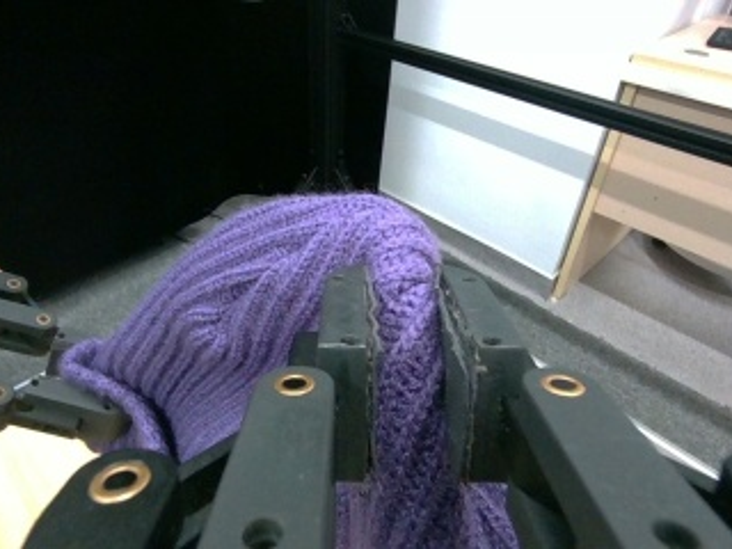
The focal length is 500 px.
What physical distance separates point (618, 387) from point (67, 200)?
1.564 metres

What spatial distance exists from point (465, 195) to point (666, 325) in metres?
0.709

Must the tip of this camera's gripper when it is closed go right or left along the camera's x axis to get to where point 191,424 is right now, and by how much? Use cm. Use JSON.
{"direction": "left", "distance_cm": 6.6}

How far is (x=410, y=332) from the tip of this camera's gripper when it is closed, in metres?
0.018

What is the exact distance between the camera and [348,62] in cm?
133.8

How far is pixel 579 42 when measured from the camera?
3.876ft

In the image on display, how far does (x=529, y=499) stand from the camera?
2.71 inches

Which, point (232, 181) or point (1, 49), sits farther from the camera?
point (232, 181)

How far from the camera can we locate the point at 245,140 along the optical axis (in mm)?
1703

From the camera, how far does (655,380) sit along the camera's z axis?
1.306 metres

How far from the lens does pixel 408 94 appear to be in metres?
1.604

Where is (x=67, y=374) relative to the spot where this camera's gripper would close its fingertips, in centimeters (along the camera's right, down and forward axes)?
(-12.0, 3.1, 7.2)

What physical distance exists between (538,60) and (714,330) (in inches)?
36.75

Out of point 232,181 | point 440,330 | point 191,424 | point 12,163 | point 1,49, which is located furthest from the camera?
point 232,181

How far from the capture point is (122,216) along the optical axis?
151.5 centimetres

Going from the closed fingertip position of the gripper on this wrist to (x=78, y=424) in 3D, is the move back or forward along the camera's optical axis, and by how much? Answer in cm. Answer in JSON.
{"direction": "forward", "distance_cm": 7.1}

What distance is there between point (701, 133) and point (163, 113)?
52.09 inches

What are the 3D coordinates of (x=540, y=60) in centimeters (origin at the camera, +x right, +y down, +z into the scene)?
(44.5, -54.5, 126.7)

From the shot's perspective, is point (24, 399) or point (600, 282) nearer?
point (24, 399)

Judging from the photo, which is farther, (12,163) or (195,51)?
(195,51)

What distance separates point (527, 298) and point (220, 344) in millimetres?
1491

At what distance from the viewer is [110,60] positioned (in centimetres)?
125.7

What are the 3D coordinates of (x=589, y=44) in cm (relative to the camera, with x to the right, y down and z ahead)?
(52.5, -54.2, 117.2)

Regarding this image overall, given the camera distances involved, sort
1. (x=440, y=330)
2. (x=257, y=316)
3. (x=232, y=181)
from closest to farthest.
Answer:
(x=440, y=330)
(x=257, y=316)
(x=232, y=181)

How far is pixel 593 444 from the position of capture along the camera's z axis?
58 millimetres

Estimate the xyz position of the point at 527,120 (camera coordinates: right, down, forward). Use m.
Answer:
(0.436, -0.418, 1.348)

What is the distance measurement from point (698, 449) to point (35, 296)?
1.791 metres
